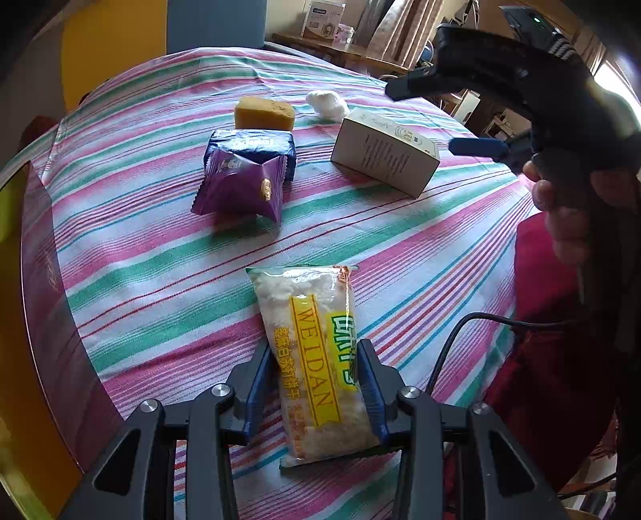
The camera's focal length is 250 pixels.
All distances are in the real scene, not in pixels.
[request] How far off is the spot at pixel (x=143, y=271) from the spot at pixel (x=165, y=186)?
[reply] Close to 8.1 centimetres.
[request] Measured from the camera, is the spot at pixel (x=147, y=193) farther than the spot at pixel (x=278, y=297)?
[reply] Yes.
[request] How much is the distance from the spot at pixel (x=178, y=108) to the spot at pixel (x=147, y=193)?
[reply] Looks like 17.7 centimetres.
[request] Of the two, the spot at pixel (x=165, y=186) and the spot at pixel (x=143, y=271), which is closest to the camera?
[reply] The spot at pixel (x=143, y=271), I think.
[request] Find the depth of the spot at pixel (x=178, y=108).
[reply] It's about 22.6 centimetres away.
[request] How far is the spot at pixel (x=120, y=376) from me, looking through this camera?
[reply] Maybe 9.0 centimetres.
